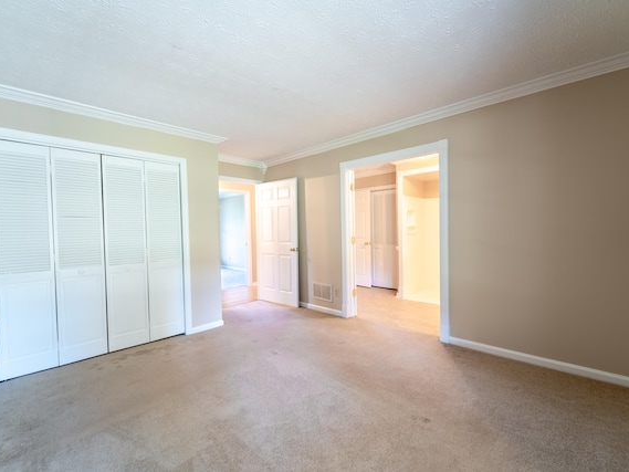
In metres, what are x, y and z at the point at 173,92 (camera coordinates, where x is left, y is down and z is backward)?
(1.25, -1.27, -2.72)

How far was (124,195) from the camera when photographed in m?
3.32

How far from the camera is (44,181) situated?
2.84m

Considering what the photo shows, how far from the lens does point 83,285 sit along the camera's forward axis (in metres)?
3.08

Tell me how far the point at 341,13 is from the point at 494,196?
87.7 inches

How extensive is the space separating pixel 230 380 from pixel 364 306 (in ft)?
9.42

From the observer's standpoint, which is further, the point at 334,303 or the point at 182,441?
the point at 334,303

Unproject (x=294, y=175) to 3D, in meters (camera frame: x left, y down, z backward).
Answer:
(0.33, -0.99, -5.04)

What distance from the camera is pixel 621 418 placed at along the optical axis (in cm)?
202

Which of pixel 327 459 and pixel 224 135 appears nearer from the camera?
pixel 327 459

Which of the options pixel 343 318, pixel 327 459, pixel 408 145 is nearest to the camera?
pixel 327 459

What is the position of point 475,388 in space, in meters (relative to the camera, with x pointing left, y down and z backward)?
(-1.27, 1.20, -2.43)

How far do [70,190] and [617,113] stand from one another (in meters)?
4.80

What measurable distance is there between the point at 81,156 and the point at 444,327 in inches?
164

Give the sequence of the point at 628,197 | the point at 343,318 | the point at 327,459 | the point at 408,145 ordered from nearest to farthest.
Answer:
the point at 327,459, the point at 628,197, the point at 408,145, the point at 343,318

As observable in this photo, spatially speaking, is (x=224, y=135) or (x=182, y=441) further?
(x=224, y=135)

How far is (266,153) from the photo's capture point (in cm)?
487

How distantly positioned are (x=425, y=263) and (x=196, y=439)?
5.36 metres

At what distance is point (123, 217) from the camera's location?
3.32 meters

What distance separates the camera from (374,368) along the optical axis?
2.82m

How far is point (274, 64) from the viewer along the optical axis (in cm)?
231

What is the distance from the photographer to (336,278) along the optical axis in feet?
14.9

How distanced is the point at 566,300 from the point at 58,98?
4.86 m
